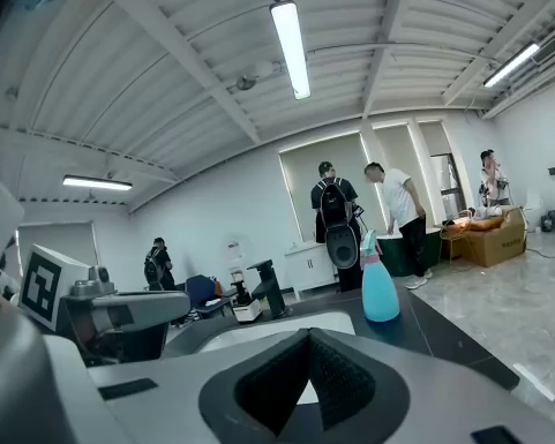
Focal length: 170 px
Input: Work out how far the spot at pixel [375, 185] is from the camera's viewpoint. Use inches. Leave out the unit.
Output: 112.7
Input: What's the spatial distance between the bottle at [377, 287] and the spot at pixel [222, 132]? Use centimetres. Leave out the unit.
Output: 316.2
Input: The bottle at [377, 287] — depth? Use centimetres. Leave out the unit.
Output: 32.1
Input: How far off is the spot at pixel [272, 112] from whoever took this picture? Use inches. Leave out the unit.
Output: 103.5
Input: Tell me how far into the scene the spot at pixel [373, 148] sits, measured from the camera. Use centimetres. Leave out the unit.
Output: 279.0
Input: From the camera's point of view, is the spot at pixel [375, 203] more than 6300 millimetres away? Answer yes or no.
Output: No.
